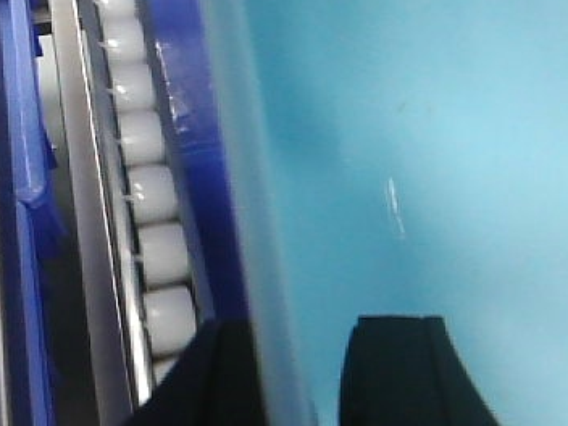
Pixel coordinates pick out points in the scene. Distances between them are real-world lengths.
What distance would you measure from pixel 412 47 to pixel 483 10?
0.065ft

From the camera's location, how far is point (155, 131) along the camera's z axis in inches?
16.53

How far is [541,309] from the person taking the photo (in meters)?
0.186

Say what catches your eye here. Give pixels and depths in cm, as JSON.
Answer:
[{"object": "roller track", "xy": [125, 133], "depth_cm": 41.9}, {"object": "blue bin", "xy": [539, 116], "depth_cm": 18.9}]

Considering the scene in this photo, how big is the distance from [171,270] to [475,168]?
0.226m

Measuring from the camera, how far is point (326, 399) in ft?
0.584

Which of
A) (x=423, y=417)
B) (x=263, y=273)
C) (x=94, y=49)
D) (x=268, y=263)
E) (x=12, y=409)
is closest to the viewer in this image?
(x=423, y=417)

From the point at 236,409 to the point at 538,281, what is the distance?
117mm

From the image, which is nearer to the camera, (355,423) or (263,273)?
(355,423)

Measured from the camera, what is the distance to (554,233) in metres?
0.187

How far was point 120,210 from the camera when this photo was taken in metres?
0.399

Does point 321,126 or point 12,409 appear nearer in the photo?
point 321,126

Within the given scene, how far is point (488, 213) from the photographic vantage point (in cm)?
18.9

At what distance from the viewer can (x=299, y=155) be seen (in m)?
0.193

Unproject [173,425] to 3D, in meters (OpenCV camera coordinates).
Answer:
(-0.011, 0.022, 0.085)

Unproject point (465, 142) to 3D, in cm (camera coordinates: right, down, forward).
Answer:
(4.4, -1.7, 19.0)

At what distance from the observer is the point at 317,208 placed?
19.2 centimetres

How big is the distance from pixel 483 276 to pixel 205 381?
0.360 ft
